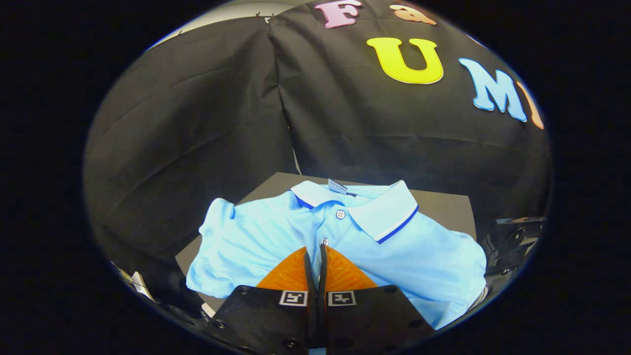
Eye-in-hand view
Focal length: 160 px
Looking through the camera, the spot at <276, 157> is about 75 centimeters away.
Seen from the camera, the dark table at <443, 207> lies at a depth of 19 centimeters.
The spot at <213, 141> sits 52 centimeters from the camera.
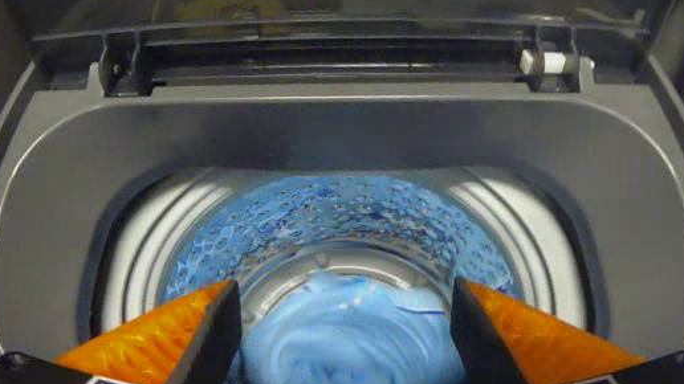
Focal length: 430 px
Looking through the camera, the spot at <569, 379> is about 9 centimeters away.
Seen from the camera, the spot at <180, 43> lies at a depth of 21 centimeters.
The spot at <578, 350> sits 10 centimeters from the camera.
